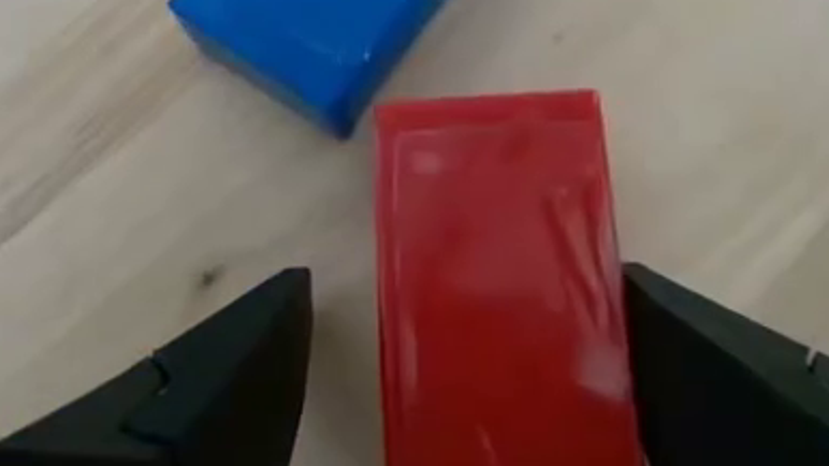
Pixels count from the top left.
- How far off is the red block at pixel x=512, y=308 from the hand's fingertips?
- I'd put it at 15 mm.
